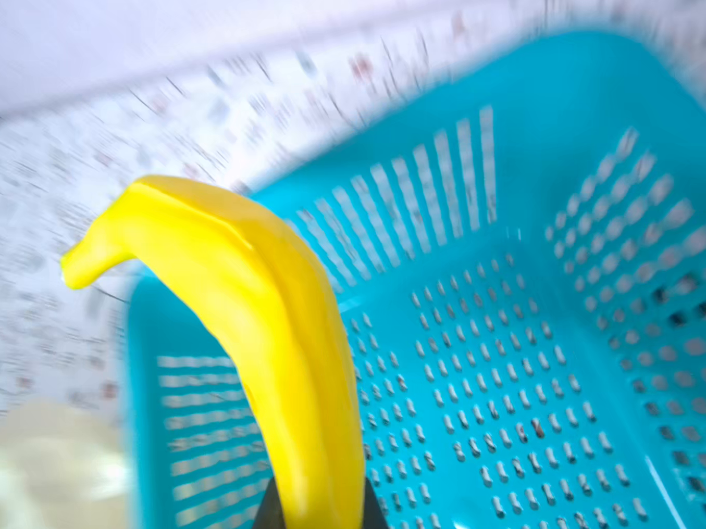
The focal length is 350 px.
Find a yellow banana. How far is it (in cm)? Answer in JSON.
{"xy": [257, 317], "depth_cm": 7.2}
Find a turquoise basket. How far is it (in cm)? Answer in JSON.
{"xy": [582, 372], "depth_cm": 19.4}
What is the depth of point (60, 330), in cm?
36.9
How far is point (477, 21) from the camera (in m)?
0.276
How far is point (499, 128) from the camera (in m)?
0.166
